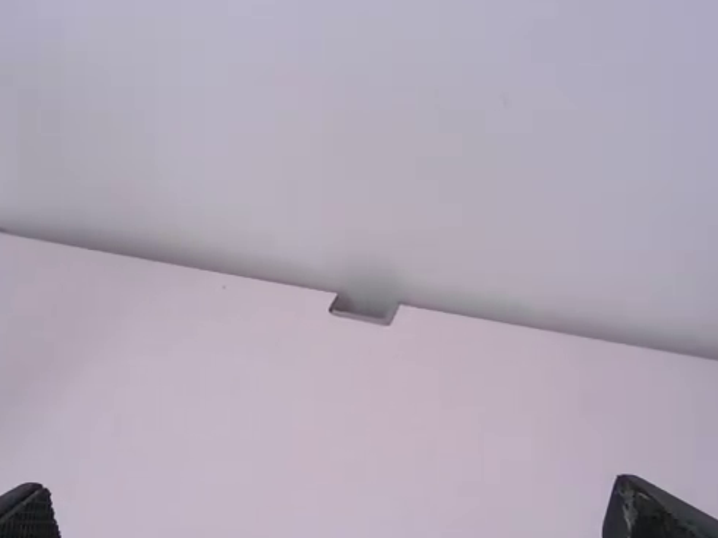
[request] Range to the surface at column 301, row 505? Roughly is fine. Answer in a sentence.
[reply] The depth of the surface at column 301, row 505 is 40cm.
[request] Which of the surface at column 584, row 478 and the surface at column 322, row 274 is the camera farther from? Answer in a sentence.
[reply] Comparing how far the surface at column 584, row 478 and the surface at column 322, row 274 are from the camera, the farther is the surface at column 322, row 274.
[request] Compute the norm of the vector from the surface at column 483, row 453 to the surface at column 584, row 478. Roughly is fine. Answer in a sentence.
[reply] In the real scene, the surface at column 483, row 453 and the surface at column 584, row 478 are separated by 7cm, point to point.
